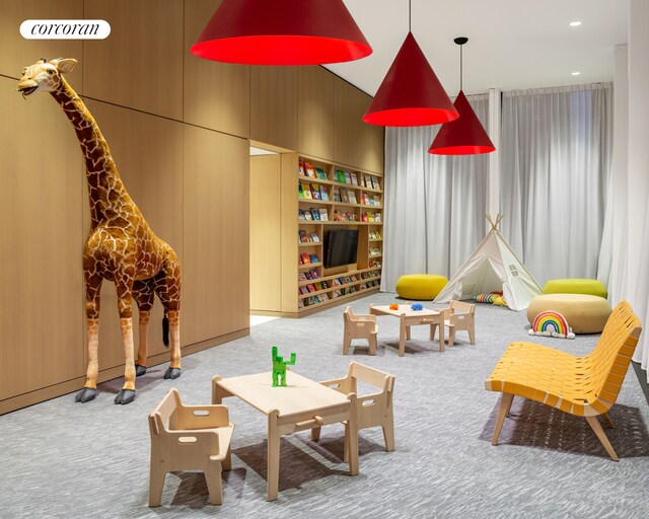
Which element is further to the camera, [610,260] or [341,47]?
[610,260]

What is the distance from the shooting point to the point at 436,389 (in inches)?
164

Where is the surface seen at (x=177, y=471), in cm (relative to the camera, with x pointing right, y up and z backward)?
(-70, -101, -268)

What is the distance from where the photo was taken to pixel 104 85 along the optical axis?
425cm

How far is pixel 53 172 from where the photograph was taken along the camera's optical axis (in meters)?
3.88

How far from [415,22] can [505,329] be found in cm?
374

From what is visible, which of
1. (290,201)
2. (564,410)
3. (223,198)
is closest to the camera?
(564,410)

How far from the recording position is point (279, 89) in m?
6.76

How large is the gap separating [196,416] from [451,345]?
135 inches

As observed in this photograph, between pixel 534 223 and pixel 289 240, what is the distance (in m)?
4.57

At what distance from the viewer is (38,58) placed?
3752 mm

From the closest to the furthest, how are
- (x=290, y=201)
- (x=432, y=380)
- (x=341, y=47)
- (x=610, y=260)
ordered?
(x=341, y=47) → (x=432, y=380) → (x=290, y=201) → (x=610, y=260)

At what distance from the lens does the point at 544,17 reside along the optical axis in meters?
6.38

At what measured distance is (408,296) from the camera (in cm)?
939

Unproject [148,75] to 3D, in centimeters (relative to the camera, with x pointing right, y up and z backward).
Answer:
(-146, 153, -468)

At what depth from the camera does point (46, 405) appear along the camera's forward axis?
148 inches

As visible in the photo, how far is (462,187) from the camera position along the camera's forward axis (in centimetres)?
1002

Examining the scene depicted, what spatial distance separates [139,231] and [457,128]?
303cm

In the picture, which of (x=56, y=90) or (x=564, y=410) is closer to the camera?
(x=564, y=410)

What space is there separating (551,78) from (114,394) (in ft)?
26.2

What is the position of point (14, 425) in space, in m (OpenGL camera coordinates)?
(-1.86, -0.99, -3.39)

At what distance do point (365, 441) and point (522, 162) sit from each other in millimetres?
7730

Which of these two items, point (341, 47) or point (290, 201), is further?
point (290, 201)
